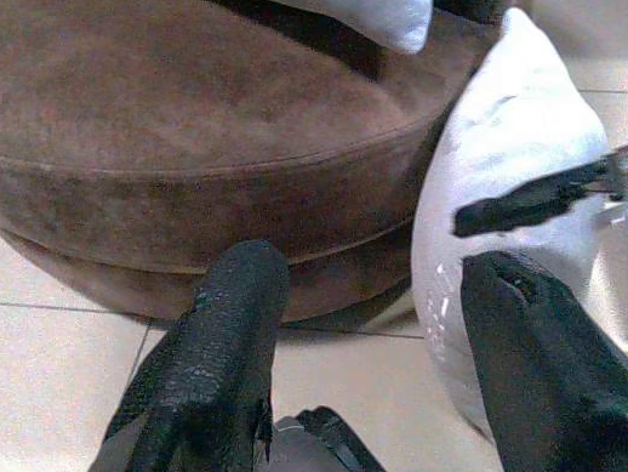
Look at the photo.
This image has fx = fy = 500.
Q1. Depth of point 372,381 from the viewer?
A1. Around 62.4 cm

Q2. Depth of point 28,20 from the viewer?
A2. Around 41.4 cm

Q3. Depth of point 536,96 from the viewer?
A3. Around 35.5 cm

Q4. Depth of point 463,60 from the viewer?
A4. Around 42.8 cm

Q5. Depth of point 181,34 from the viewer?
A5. Around 39.5 cm

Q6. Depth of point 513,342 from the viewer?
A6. Around 7.6 cm

